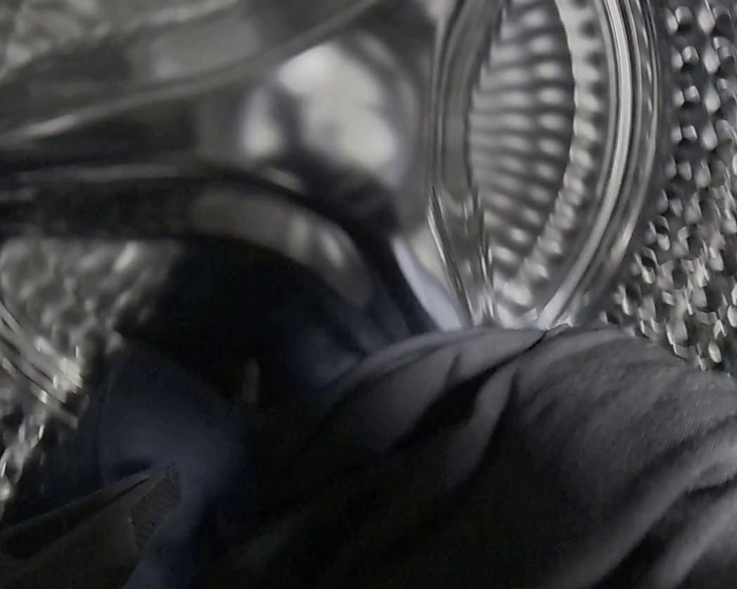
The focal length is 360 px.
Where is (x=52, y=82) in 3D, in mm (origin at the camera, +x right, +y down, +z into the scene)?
(-151, -102, 121)

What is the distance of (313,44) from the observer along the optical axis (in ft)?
0.459

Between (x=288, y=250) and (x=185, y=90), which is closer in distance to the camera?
(x=185, y=90)

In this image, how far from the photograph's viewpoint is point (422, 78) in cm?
15.8

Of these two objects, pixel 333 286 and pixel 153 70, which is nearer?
pixel 153 70

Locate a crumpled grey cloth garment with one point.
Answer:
[541,476]

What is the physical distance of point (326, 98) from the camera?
155 millimetres

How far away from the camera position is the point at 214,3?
123 millimetres

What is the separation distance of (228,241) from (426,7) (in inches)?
6.03

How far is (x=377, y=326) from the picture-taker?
0.718ft

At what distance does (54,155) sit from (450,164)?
0.206 metres

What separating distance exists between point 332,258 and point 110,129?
0.131 m

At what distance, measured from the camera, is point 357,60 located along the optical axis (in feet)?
0.488

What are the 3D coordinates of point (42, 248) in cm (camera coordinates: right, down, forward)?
(-18.5, -2.6, 16.0)

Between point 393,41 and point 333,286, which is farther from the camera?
point 333,286

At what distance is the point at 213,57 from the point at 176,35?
0.068ft

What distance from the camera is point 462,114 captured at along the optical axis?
17.4 cm

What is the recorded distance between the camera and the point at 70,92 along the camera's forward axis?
125 millimetres
